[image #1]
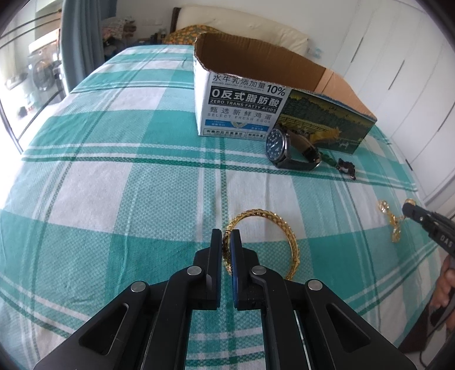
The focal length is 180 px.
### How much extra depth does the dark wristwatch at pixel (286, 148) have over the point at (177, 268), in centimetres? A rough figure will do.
about 6 cm

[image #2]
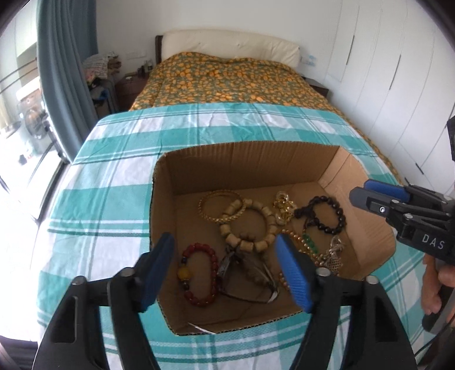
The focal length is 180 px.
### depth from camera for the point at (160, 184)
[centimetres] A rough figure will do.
about 20 cm

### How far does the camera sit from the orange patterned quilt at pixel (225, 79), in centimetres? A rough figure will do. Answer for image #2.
about 150 cm

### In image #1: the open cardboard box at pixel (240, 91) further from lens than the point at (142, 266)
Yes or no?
yes

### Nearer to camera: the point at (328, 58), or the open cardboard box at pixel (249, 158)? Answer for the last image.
the open cardboard box at pixel (249, 158)

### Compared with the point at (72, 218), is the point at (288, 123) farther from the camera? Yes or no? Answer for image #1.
yes

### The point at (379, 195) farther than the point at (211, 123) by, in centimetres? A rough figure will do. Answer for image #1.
about 4 cm

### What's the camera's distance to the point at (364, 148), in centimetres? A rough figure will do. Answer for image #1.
about 31 cm

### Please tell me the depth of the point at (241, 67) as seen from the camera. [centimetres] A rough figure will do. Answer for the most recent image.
about 161 cm

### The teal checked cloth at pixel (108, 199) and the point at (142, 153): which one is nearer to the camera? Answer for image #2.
the teal checked cloth at pixel (108, 199)

